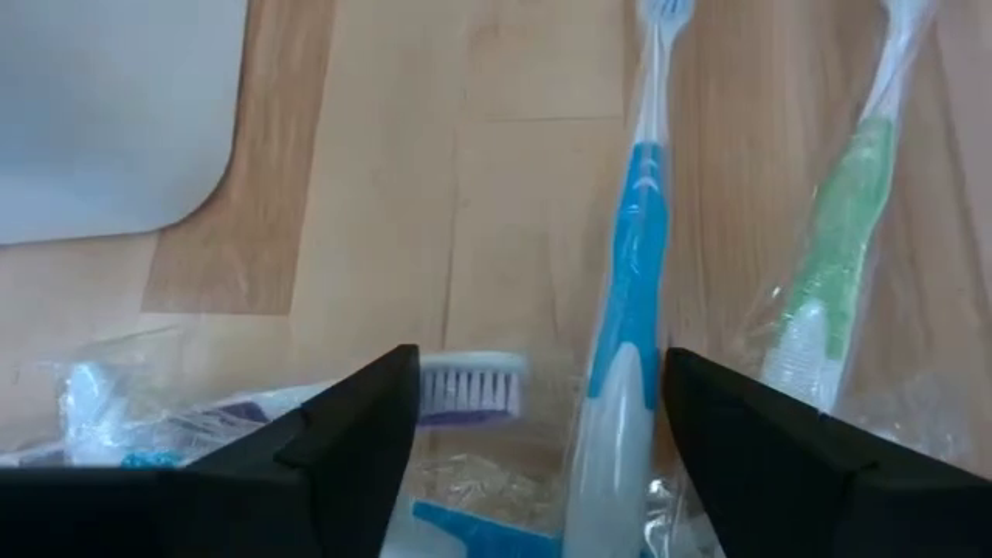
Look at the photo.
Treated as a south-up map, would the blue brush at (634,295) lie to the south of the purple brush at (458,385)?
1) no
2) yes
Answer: 2
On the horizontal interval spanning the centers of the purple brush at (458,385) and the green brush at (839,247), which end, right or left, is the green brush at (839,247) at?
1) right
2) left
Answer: 1
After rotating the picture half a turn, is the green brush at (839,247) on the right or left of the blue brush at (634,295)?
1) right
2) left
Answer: 2
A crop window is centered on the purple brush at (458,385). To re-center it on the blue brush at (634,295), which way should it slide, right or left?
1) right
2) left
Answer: 1
